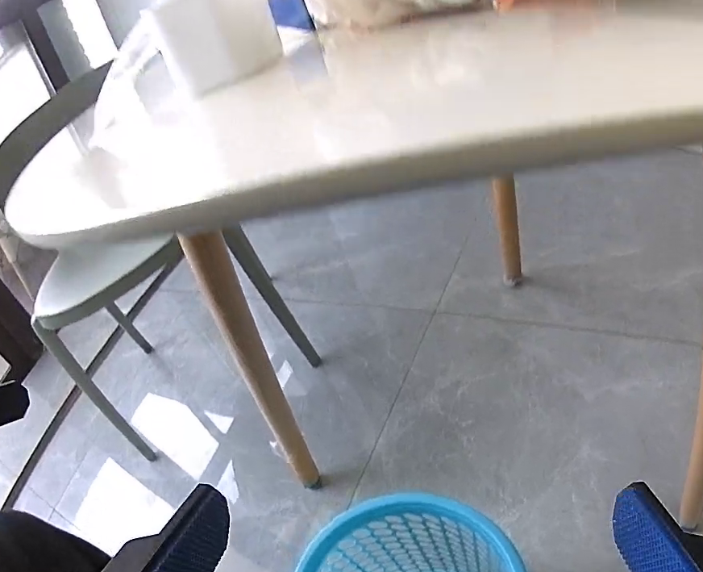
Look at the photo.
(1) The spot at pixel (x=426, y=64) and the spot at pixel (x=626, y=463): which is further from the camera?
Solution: spot at pixel (x=626, y=463)
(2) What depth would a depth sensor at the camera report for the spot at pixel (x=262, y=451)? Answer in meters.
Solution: 0.973
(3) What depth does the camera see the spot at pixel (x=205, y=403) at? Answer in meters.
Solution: 1.134
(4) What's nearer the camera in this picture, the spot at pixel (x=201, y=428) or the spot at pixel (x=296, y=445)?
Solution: spot at pixel (x=296, y=445)
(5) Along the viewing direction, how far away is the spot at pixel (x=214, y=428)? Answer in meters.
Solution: 1.064
